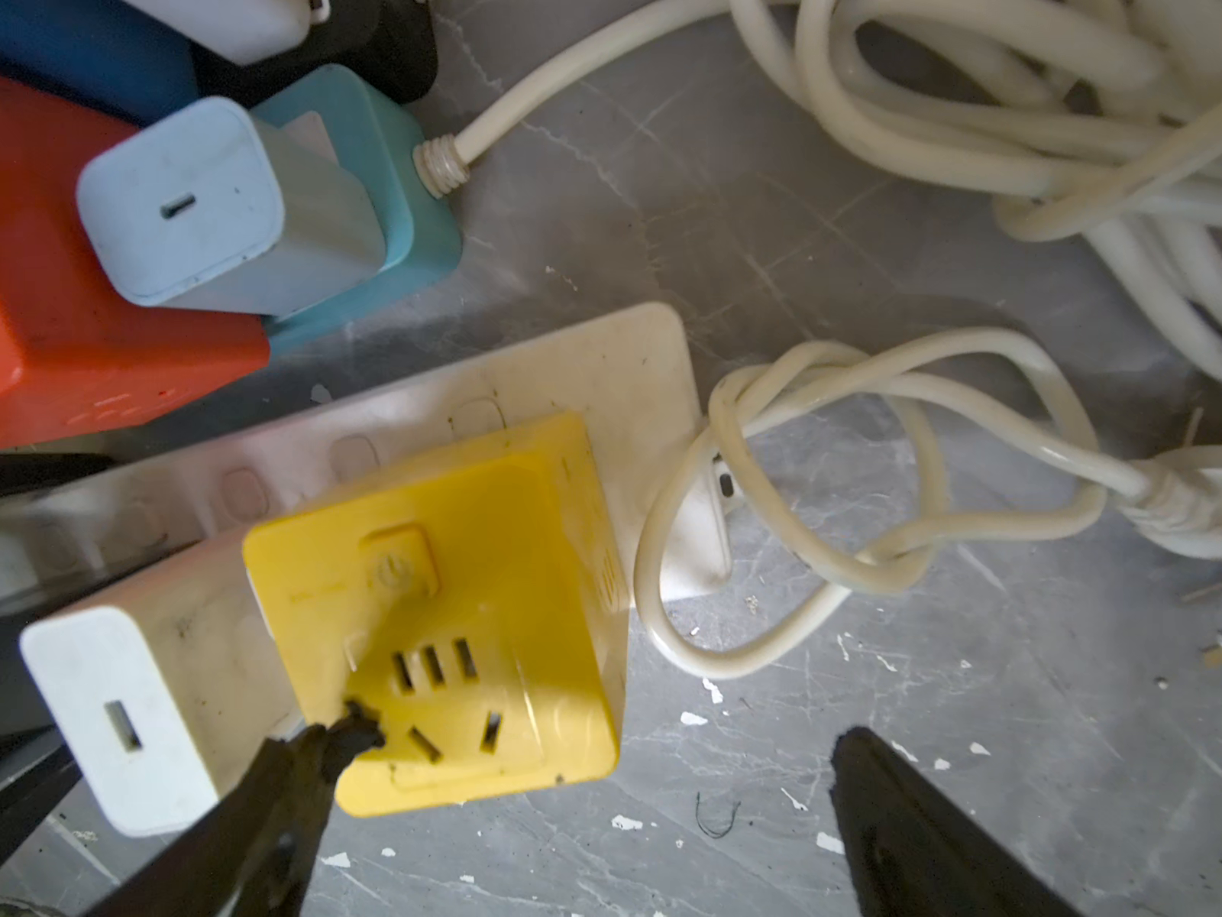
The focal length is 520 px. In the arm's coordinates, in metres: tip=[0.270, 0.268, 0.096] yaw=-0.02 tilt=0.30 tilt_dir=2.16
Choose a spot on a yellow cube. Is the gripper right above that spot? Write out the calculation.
Yellow cube: at (441, 590)
Going straight down, the gripper lands at: (575, 755)
Error right in the image ≈ -0.025 m
Error up in the image ≈ 0.030 m
Image right, in the arm's axes = (cos(yaw), sin(yaw)) = (cos(-0.02), sin(-0.02)) = (1.000, -0.020)
Image up, in the arm's axes = (-sin(yaw), cos(yaw)) = (0.020, 1.000)
Move = error right × image right + error up × image up = -0.025 × (1.000, -0.020) + 0.030 × (0.020, 1.000) = (-0.024, 0.030) m
New position = tip + move = (0.270, 0.268) + (-0.024, 0.030) = (0.246, 0.298) m
Distance to move = √((-0.024)² + 0.030²) = 0.038 m
Lined up (within 0.02 m)? 0.038 ≥ 0.02, so no
